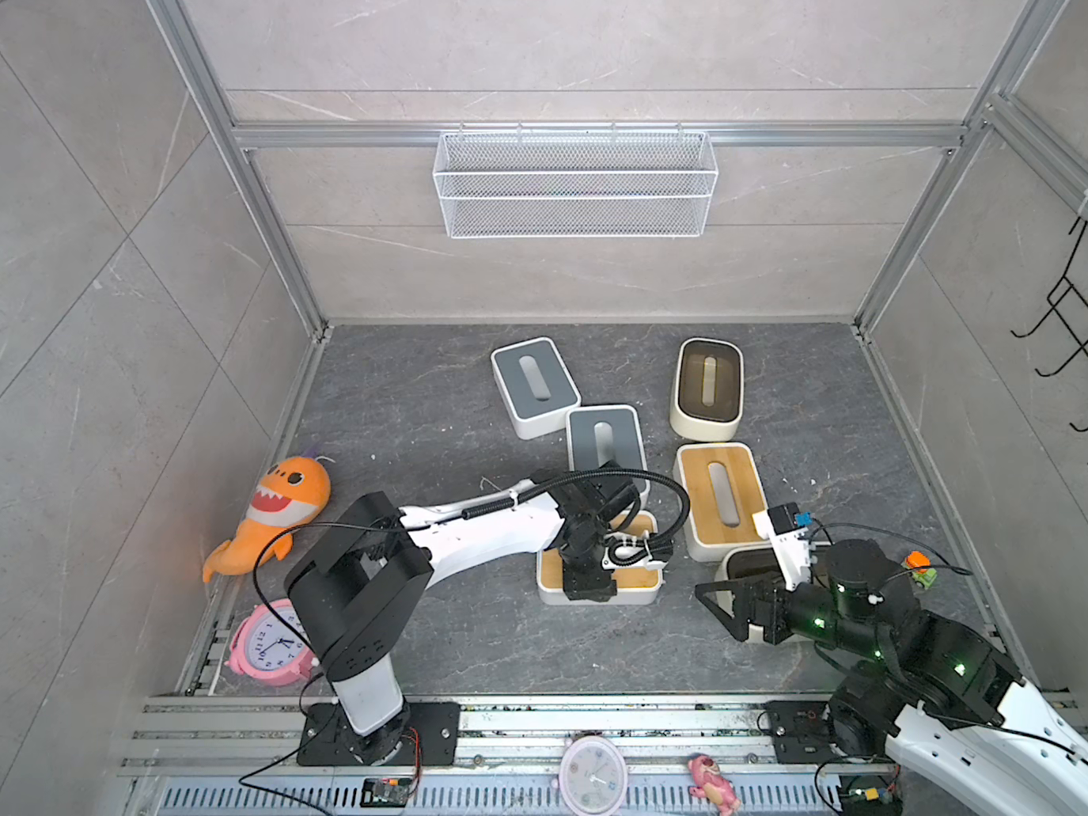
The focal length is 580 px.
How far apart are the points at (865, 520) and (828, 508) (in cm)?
5.8
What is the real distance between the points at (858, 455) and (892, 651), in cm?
53.6
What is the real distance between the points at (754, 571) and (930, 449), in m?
0.57
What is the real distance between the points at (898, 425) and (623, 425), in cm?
54.3
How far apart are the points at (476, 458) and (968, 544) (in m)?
0.85
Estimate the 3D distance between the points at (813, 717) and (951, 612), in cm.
28.2
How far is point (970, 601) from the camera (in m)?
0.87
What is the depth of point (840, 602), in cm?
57.4
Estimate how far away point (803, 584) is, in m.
0.66
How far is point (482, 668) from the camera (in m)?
0.81
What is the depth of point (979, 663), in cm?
52.1
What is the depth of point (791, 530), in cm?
65.2
